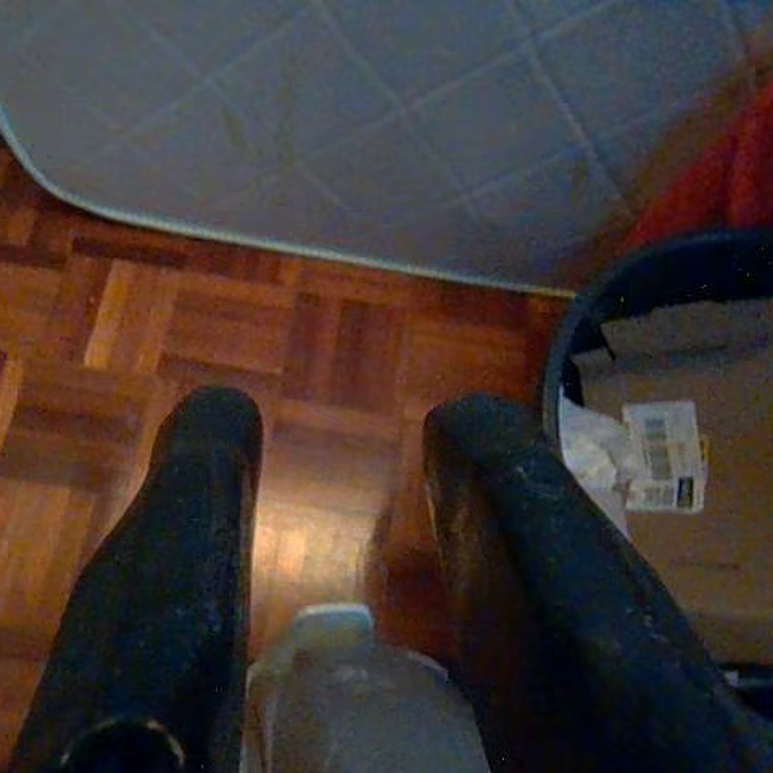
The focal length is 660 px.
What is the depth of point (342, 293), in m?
0.67
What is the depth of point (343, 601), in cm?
56.4
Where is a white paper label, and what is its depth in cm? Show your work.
Pixel: (669, 483)
Endpoints: (664, 403), (666, 511)
Size in pixels = √((666 − 664)² + (511 − 403)²) = 108 px
True size ≈ 7.7 cm
Distance from the camera = focal length × true size ÷ size in pixels = 660 × 7.7 ÷ 108 = 47.1 cm
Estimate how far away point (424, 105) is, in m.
0.49
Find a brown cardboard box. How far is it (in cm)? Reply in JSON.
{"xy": [730, 559], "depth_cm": 40.4}
